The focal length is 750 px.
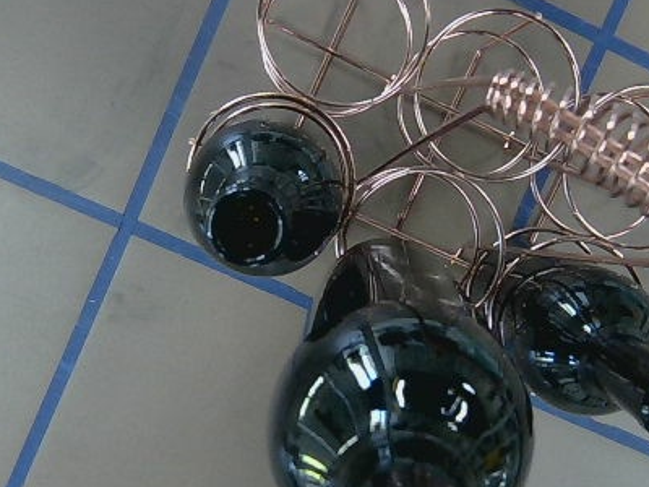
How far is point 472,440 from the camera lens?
173 mm

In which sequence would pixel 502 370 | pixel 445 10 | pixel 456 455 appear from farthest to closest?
pixel 445 10 > pixel 502 370 > pixel 456 455

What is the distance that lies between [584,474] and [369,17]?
0.35m

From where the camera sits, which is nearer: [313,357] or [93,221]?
[313,357]

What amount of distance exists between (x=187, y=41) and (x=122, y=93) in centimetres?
5.3

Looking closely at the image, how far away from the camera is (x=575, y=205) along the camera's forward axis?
50.1 centimetres

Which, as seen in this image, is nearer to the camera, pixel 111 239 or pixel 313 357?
pixel 313 357

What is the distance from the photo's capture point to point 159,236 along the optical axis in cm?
49.8

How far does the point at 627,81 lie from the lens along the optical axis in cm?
49.6

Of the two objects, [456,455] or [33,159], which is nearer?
[456,455]

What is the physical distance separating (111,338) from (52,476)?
10.4cm

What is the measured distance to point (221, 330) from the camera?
0.51 metres

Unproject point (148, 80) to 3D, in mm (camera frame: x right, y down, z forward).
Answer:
(-112, -104, 488)

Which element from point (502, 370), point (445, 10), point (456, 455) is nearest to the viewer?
point (456, 455)

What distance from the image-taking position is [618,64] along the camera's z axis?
0.49m

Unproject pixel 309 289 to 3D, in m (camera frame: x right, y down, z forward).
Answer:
(-0.010, 0.031, 0.504)

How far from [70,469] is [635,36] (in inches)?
18.83

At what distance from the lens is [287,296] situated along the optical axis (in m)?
0.51

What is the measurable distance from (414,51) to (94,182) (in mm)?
225

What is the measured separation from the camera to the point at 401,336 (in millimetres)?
189

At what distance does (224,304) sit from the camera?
0.50m

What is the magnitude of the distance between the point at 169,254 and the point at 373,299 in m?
0.29

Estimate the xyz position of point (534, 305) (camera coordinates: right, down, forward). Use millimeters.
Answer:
(103, 31, 362)
